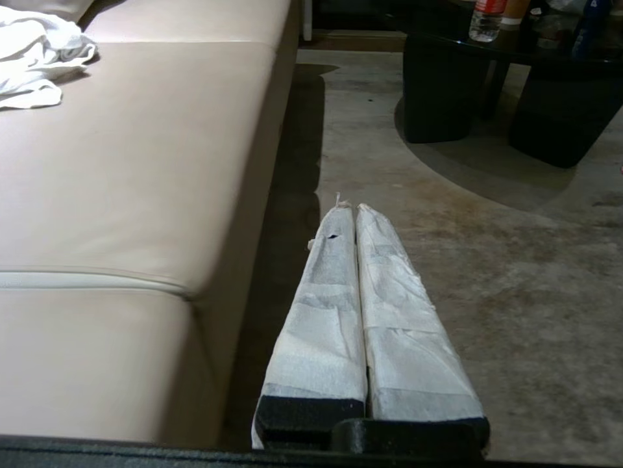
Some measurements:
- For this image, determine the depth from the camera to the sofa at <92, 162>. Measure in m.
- The camera is 0.573 meters from the sofa at <92, 162>.
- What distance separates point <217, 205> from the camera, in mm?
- That's 529 millimeters.
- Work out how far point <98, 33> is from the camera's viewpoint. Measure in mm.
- Depth: 1022 millimeters.
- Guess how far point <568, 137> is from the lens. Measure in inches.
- Close to 50.8 inches.
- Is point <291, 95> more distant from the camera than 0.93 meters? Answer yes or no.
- Yes
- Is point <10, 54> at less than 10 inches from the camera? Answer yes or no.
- No
